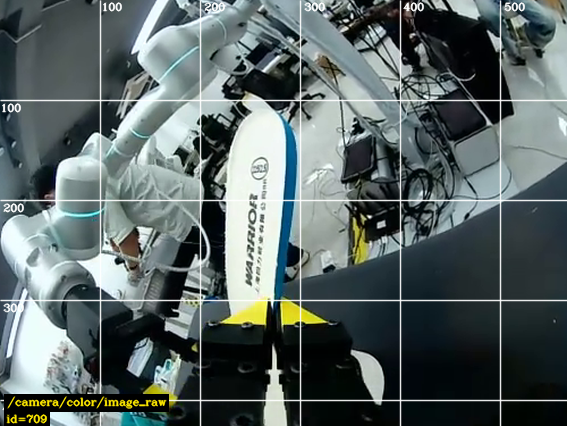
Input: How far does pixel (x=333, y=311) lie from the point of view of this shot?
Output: approx. 308 millimeters
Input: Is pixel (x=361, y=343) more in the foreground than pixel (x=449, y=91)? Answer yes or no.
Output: yes
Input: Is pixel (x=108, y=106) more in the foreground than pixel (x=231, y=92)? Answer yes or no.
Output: yes
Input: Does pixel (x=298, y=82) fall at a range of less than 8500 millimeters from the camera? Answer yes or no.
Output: yes
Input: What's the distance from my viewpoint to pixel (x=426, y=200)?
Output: approx. 950 millimeters
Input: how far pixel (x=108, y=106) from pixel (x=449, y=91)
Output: approx. 5399 millimeters
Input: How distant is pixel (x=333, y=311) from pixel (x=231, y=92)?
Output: approx. 5990 millimeters
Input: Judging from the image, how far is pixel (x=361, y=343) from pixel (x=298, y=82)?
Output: approx. 4041 millimeters
